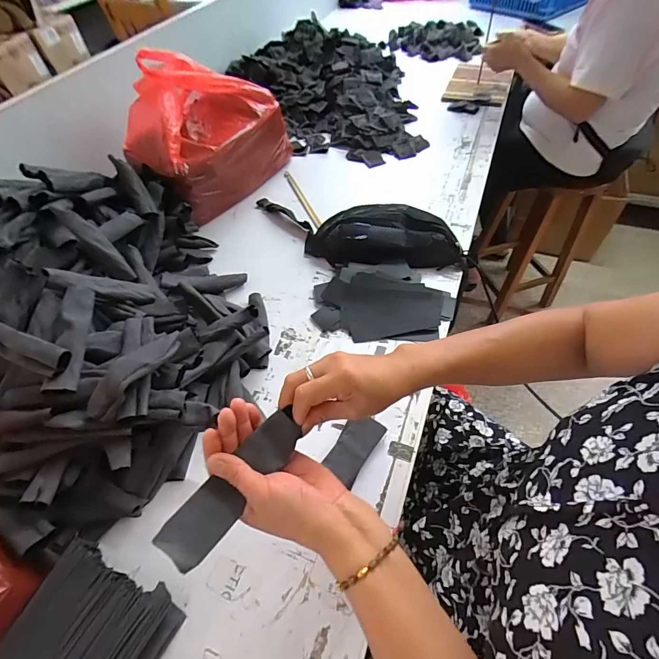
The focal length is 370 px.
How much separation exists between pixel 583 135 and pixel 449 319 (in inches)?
28.25

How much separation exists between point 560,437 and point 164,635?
44.9 cm

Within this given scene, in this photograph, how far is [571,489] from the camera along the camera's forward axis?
255 millimetres

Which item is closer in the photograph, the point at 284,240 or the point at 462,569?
the point at 462,569

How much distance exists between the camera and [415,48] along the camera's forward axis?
1.407 meters

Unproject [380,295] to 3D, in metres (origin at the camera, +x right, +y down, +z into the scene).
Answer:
(0.089, -0.060, 0.662)

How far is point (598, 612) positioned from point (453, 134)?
44.31 inches

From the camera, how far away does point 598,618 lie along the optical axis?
0.193 meters

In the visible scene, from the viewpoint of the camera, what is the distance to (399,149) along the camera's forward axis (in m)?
0.983

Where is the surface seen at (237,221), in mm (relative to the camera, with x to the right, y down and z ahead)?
(-211, -249, 859)

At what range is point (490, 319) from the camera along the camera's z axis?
1.611m

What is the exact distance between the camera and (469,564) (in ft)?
1.177

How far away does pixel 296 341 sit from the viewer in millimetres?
640

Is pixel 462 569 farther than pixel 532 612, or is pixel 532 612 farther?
pixel 462 569

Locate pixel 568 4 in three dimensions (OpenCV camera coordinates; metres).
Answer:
(0.913, -1.243, 1.428)

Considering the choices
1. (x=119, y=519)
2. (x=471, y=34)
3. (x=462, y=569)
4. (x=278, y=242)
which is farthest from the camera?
(x=471, y=34)

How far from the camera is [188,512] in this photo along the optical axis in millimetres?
318

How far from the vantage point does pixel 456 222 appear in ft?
2.673

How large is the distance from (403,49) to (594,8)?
2.376 feet

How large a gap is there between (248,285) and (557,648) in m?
0.644

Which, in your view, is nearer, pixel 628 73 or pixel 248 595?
pixel 248 595

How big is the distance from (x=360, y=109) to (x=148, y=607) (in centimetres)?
117.6

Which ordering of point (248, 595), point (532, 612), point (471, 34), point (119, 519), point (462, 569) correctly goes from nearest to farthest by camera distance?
point (532, 612) → point (462, 569) → point (248, 595) → point (119, 519) → point (471, 34)
